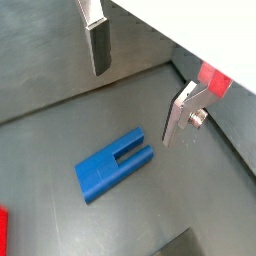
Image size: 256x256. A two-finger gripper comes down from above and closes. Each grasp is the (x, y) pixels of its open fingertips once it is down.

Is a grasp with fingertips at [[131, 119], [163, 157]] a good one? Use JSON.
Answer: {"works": false, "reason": "slips"}

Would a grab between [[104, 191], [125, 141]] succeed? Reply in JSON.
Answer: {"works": false, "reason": "too_narrow"}

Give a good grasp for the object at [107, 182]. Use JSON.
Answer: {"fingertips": [[105, 141], [126, 190]]}

